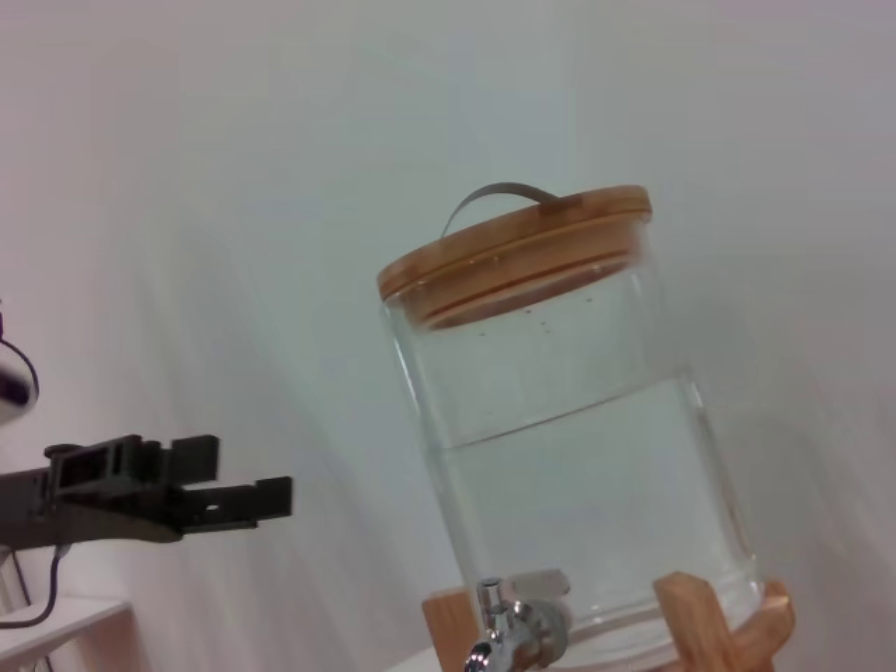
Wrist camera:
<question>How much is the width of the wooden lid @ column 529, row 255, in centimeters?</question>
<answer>4.2 cm</answer>
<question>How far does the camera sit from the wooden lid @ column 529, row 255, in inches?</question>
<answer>15.0 in</answer>
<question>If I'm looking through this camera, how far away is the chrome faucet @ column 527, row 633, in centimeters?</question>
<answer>39.2 cm</answer>
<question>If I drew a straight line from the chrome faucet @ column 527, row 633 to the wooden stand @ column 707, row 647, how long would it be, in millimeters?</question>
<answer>80 mm</answer>
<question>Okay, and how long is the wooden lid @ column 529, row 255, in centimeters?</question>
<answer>12.6 cm</answer>
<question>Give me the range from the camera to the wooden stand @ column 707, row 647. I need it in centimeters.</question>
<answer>36.0 cm</answer>
